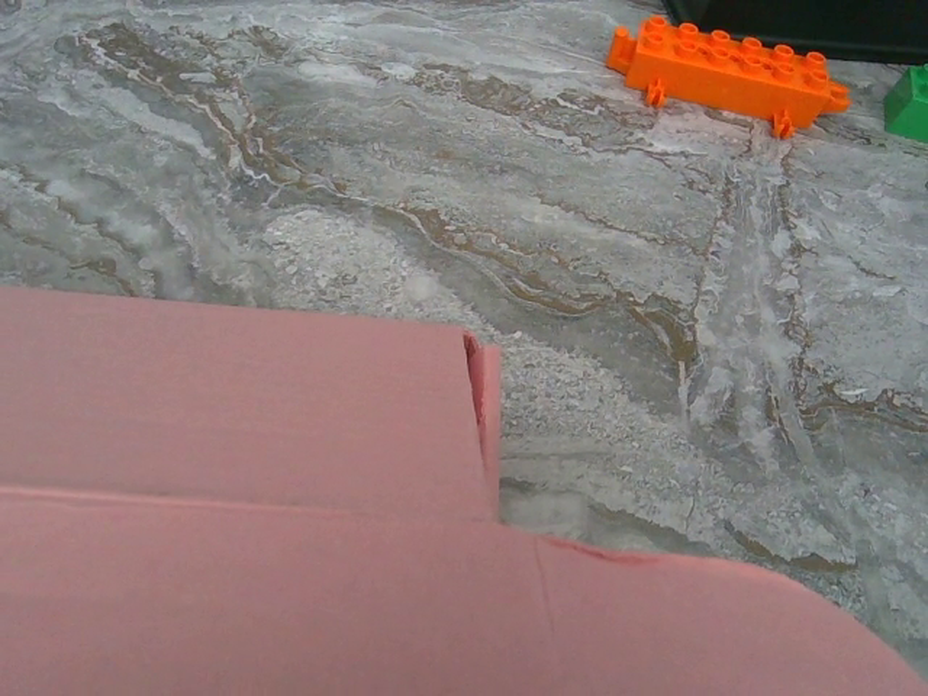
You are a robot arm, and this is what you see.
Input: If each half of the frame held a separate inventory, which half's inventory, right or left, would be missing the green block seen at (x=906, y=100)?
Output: left
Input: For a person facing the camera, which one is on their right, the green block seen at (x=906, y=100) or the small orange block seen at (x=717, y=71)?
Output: the small orange block
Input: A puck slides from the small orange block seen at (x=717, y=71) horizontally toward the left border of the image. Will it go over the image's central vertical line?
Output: yes
